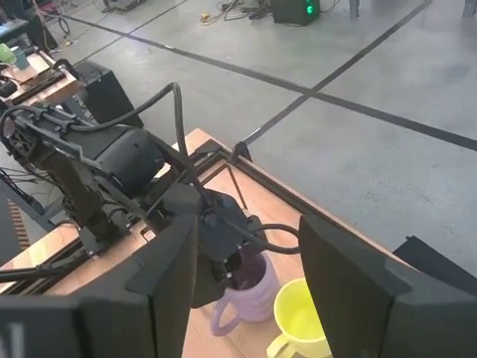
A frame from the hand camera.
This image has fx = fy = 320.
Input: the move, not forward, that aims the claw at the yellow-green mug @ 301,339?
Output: 3.7 inches to the right, 11.5 inches down
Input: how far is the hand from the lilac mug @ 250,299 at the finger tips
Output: 15.8 inches
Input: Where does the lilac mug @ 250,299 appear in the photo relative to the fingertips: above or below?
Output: below
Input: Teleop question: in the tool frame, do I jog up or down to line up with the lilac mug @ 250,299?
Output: down
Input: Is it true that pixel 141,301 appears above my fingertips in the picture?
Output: no
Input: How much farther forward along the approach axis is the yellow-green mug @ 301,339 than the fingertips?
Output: 8.9 inches
